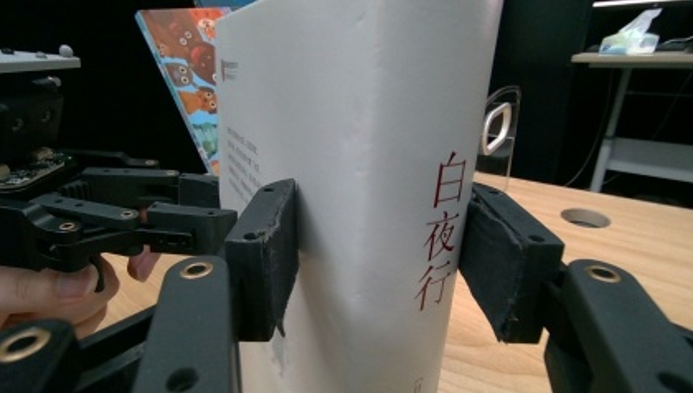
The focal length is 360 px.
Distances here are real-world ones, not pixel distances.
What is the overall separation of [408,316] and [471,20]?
70 mm

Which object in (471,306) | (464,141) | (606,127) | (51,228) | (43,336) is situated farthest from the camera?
(606,127)

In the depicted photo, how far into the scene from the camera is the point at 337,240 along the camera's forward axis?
0.091m

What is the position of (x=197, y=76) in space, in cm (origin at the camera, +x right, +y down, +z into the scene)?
(-14.5, -11.6, 34.7)

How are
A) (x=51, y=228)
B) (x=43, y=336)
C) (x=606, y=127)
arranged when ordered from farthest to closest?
1. (x=606, y=127)
2. (x=51, y=228)
3. (x=43, y=336)

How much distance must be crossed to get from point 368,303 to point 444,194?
32 millimetres

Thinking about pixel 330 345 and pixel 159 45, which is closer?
pixel 330 345

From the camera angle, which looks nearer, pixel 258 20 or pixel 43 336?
pixel 43 336

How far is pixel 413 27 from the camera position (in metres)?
0.070

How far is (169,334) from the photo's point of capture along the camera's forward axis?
0.178 ft

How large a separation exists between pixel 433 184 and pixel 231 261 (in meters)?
0.048

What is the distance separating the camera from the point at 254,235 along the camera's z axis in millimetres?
76

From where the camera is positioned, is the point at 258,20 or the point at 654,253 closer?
the point at 258,20

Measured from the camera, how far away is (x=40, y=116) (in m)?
0.182

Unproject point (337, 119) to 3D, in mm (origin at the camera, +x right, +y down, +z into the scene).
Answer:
(-2, -18, 85)

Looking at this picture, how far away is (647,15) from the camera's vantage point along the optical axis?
113.3 cm

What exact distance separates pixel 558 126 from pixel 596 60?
1.126 ft

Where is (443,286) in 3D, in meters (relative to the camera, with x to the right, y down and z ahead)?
(0.025, 0.024, 0.094)

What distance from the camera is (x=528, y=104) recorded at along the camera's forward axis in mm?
1657

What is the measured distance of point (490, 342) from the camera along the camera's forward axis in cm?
25.9

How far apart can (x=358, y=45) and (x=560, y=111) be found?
1.677 meters

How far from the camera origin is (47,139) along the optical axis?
0.190m
